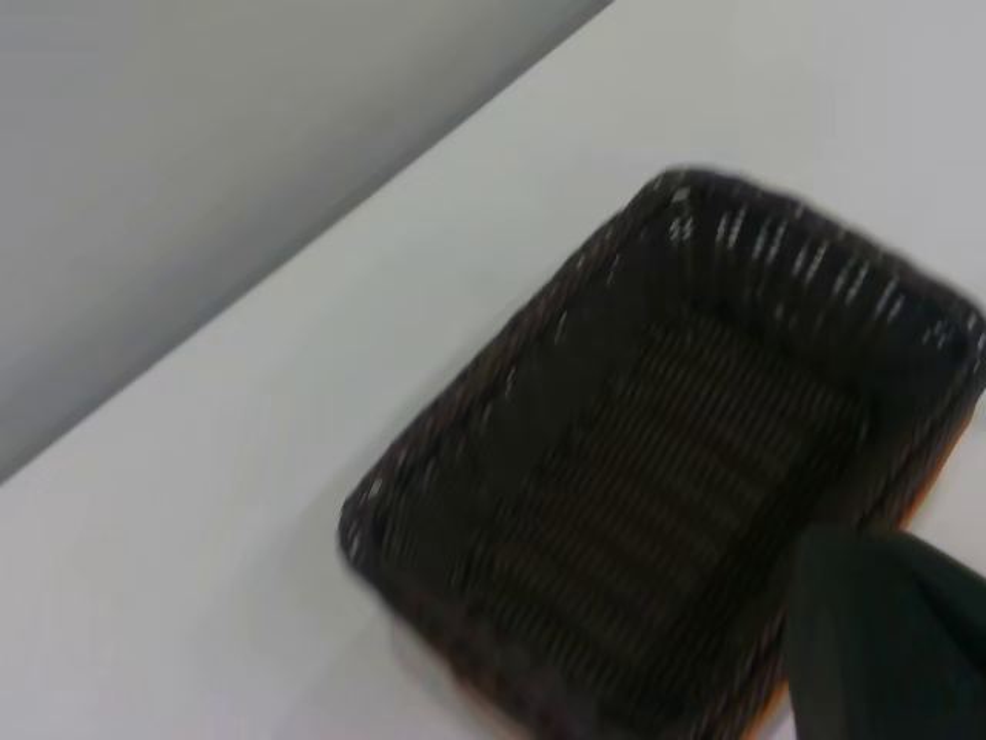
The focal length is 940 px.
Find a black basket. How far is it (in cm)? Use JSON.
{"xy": [663, 463], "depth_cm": 54.3}
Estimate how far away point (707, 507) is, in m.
0.524
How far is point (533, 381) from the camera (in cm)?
53.6
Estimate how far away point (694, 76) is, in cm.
73.6
